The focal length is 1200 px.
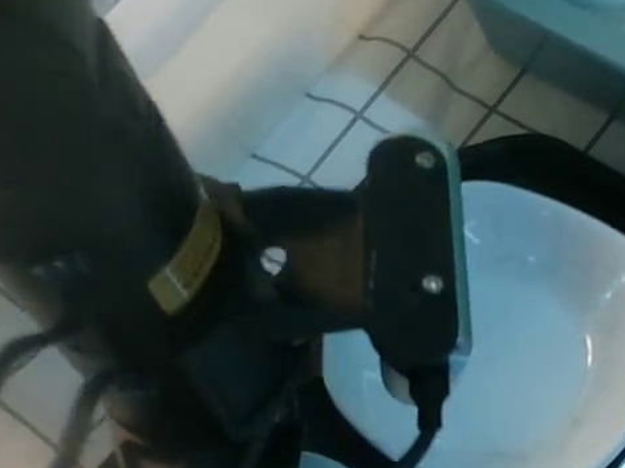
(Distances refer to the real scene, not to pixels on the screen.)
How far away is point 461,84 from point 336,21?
6.3 cm

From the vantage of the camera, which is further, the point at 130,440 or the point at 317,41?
the point at 317,41

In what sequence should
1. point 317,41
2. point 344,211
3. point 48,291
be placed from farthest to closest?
point 317,41 > point 344,211 > point 48,291

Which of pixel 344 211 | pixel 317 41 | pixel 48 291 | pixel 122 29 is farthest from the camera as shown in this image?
pixel 317 41

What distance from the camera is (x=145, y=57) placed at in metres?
0.419

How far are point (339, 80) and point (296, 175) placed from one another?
0.174 feet

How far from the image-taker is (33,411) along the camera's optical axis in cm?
51.0

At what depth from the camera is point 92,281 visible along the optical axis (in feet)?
1.023

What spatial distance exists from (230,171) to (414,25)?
111 mm

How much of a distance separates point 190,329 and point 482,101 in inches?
9.69

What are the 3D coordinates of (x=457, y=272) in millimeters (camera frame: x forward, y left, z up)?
(341, -41, -11)

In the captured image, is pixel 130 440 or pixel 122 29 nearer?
pixel 130 440

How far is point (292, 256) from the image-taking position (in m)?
0.350

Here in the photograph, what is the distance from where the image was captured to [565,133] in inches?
20.68

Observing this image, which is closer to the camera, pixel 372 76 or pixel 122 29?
pixel 122 29

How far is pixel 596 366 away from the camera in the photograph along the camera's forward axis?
1.516 ft

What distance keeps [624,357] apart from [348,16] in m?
0.205

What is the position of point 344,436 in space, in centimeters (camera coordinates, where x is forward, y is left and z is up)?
(47.3, -1.2, -8.0)

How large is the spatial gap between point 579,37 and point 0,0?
25.3 cm

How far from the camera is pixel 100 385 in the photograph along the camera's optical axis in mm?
352

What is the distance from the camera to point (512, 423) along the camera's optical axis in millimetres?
460

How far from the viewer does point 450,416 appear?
46.6 cm

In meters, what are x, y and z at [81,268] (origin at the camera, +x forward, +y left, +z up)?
(0.306, 0.057, -0.009)
